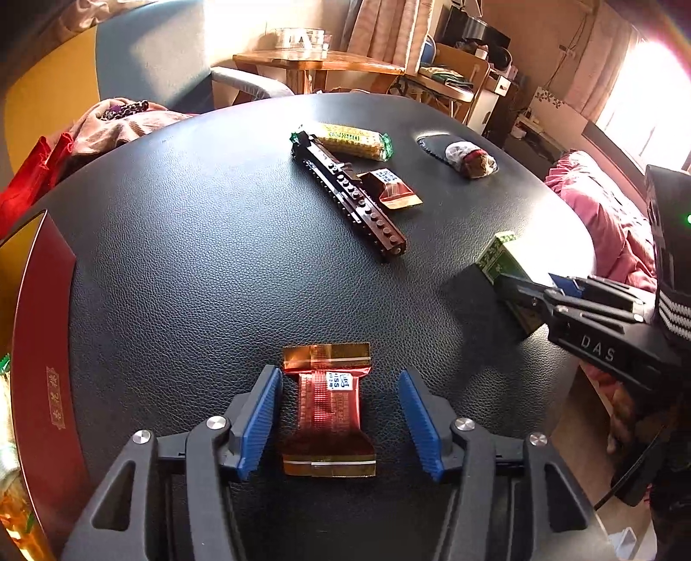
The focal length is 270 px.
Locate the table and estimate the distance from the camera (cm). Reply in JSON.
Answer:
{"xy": [216, 259], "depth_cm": 15.8}

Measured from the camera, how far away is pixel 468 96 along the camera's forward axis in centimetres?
107.5

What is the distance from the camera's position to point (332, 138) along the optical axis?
236mm

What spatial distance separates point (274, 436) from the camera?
0.362 ft

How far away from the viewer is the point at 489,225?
0.748 feet

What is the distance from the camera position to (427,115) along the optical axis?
41.7 centimetres

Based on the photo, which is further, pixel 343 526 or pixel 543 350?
pixel 543 350

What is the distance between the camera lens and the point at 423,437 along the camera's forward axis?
0.080 m

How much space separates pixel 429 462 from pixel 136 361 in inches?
5.91

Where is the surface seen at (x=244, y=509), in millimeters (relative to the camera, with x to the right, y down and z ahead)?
(-44, 95, 89)

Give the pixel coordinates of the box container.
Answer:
(38,367)

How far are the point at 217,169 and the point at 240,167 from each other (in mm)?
23

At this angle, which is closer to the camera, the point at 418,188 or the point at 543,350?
the point at 543,350

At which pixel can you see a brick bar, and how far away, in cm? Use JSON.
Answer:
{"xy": [350, 198], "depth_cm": 18.6}

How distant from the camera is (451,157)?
0.276 metres

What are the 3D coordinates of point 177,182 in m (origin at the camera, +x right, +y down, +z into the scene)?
(-0.152, -0.111, 0.196)

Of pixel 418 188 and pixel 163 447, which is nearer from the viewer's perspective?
pixel 163 447

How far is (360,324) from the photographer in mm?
149

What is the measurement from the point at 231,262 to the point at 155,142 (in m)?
0.269

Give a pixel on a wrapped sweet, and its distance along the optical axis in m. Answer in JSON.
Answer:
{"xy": [328, 410], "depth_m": 0.101}

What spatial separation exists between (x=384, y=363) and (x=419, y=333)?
0.030 meters

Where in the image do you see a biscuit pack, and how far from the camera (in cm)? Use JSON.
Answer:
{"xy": [352, 140], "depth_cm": 23.8}
